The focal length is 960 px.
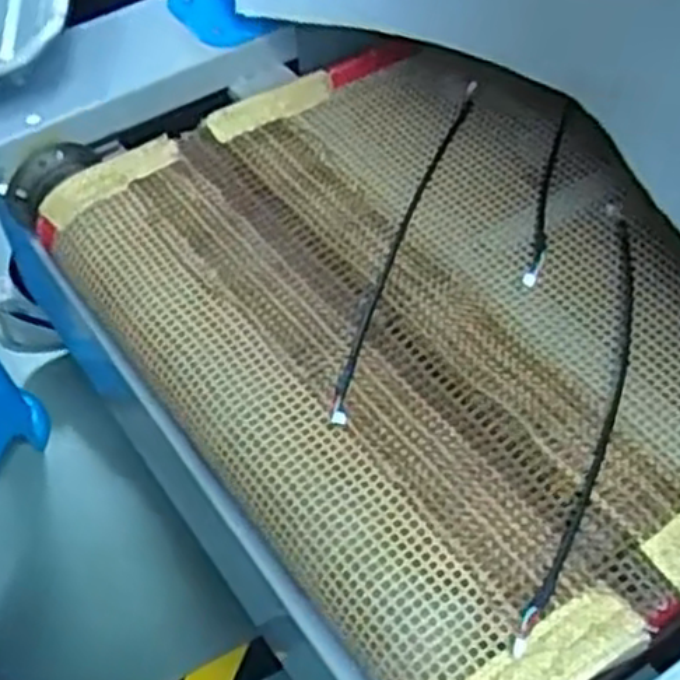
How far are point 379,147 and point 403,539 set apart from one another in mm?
263

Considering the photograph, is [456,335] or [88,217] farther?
[88,217]

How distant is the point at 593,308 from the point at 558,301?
0.71 inches

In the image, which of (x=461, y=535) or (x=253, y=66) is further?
(x=253, y=66)

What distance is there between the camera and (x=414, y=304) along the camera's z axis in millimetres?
504

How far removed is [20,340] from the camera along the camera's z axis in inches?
45.66

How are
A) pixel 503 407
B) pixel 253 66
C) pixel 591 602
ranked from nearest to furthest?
pixel 591 602 → pixel 503 407 → pixel 253 66

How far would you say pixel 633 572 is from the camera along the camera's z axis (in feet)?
1.331

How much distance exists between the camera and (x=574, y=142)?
559 mm

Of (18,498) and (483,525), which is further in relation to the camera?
(18,498)

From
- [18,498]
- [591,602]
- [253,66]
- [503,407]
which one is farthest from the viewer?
[18,498]

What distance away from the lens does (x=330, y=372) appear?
18.63 inches

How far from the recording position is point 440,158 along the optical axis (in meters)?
0.578

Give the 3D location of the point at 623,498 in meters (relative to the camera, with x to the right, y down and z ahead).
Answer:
(0.126, 0.071, 0.426)

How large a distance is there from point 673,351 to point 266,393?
7.96 inches

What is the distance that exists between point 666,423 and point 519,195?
16.9 centimetres

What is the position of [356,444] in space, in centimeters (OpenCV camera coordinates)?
(0.8, 4.9, 44.7)

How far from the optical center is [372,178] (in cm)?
56.7

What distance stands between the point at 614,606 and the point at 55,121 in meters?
0.413

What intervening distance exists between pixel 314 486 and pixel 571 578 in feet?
0.397

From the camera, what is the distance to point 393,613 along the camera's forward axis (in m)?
0.399

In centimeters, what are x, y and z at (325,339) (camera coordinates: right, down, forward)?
(-0.7, 0.0, 48.8)

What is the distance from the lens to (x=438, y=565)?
409 mm
